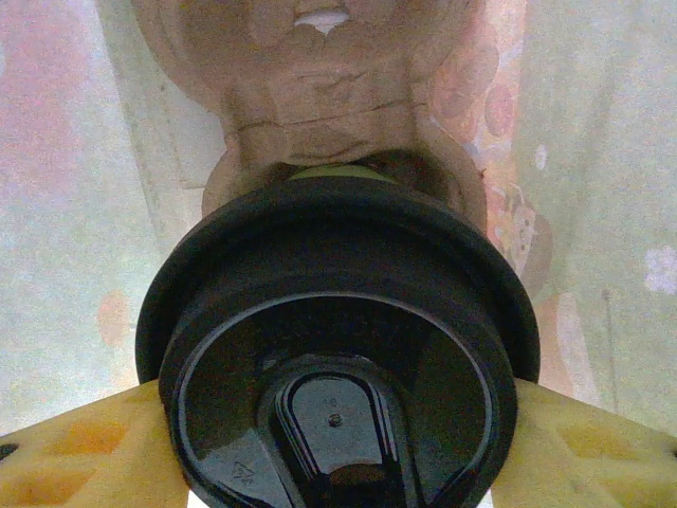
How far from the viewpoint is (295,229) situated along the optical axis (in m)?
0.090

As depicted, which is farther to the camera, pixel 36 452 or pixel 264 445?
pixel 264 445

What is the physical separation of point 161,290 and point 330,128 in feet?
0.292

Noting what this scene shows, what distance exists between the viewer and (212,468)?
9.3cm

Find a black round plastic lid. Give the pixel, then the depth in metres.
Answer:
(339, 349), 0.086 metres

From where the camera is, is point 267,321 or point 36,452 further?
point 267,321

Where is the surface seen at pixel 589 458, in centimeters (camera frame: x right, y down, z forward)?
(3.9, 3.1, 6.3)

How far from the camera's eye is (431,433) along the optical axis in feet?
0.301

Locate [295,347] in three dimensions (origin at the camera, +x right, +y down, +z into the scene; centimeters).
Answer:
(-0.8, 1.9, 8.6)

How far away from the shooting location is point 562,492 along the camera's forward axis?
0.211ft

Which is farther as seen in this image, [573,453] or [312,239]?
[312,239]

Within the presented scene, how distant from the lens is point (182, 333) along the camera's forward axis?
0.080 metres

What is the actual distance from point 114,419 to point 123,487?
12mm

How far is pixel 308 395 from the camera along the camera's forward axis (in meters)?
0.090

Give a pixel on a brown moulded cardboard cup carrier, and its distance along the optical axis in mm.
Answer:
(317, 73), 148 mm

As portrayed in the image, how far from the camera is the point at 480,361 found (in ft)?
0.269

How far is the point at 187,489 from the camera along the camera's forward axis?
3.62 inches

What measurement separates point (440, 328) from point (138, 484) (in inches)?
2.37

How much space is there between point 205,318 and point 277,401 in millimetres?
26
